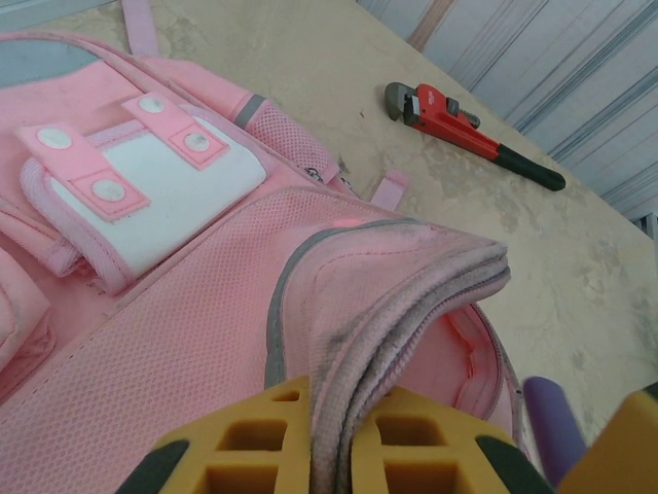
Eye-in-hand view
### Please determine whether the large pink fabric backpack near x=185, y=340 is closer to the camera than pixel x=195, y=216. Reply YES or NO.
YES

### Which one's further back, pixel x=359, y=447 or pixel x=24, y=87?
pixel x=24, y=87

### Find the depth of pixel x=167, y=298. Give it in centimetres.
17

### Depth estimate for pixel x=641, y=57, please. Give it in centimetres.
53

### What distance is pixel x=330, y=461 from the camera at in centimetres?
6

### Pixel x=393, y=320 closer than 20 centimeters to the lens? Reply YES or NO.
YES

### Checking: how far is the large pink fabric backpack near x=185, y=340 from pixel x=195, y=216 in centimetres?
7

